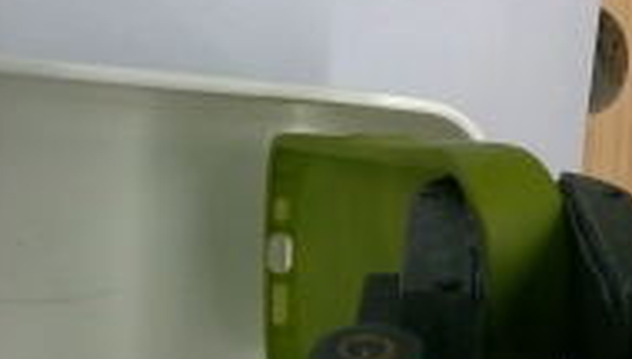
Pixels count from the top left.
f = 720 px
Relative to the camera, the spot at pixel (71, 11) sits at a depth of 22 centimetres.
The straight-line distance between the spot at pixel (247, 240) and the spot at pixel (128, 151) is 5 centimetres.
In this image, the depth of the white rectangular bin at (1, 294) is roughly 22 centimetres.
